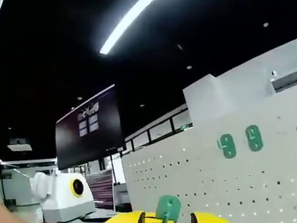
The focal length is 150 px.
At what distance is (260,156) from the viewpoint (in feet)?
0.640

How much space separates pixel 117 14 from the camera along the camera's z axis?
170.9 centimetres

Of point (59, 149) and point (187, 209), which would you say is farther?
point (59, 149)

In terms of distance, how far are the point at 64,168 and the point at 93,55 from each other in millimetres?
1885

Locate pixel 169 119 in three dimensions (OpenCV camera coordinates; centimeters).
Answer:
(55.4, 19.8, 402.8)

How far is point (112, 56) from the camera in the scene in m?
2.422

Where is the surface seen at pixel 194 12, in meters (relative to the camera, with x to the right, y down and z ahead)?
(0.589, -1.459, 1.805)

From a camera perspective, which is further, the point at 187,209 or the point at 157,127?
the point at 157,127

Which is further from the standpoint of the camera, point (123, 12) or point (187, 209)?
point (123, 12)

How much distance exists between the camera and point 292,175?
0.145 metres

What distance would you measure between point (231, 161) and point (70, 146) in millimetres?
901

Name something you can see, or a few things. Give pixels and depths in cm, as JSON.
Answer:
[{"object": "dark wall screen", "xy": [89, 124], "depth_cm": 81.2}]

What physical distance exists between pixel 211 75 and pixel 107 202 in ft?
9.598

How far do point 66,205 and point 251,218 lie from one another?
300 millimetres

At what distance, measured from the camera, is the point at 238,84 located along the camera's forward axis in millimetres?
2438

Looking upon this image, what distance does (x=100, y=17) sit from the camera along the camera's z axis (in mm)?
1701

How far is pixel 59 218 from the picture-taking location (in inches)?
5.06

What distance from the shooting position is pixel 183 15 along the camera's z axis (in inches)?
73.72
